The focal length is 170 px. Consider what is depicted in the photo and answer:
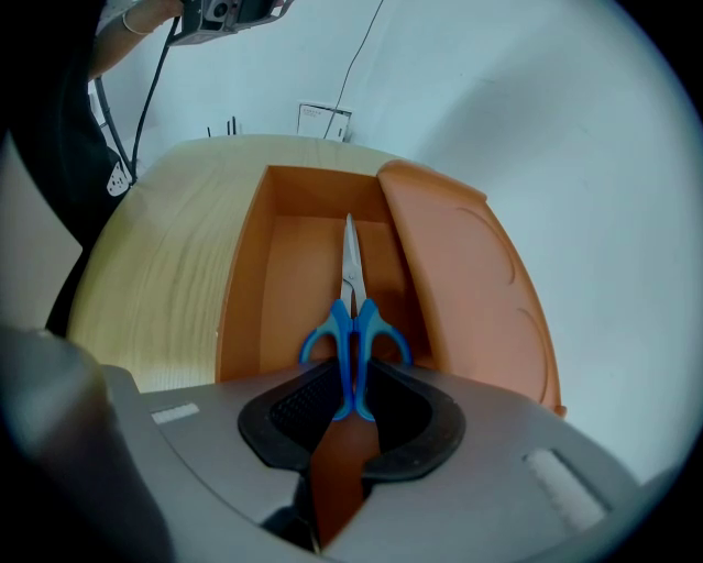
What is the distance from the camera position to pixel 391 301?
5.56 inches

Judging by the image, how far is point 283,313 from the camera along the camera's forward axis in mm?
119

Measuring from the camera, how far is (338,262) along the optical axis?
14.7cm

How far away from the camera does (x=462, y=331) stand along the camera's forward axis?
8.2 cm

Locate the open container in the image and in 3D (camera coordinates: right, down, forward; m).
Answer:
[245, 313], at (-0.061, 0.019, 0.087)

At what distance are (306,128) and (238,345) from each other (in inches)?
43.08

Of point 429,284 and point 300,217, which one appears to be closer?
point 429,284

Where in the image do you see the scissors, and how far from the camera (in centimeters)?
(353,330), 10.3 centimeters

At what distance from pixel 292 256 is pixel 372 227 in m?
0.089

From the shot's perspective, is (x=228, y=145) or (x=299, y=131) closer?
(x=228, y=145)

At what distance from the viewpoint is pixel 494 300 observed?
0.318 ft

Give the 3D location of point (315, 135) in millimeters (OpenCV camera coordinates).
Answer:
(-203, -803, 727)

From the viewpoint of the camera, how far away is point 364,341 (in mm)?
100

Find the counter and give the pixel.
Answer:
(153, 275)

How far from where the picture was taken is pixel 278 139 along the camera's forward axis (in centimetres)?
23.2

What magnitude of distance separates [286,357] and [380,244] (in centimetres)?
13.1

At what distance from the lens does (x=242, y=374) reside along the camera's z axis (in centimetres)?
7.6

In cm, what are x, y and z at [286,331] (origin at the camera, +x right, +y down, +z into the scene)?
(-4.7, 3.7, 11.5)

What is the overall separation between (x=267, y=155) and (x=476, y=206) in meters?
0.293

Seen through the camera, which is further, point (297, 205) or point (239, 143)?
point (239, 143)
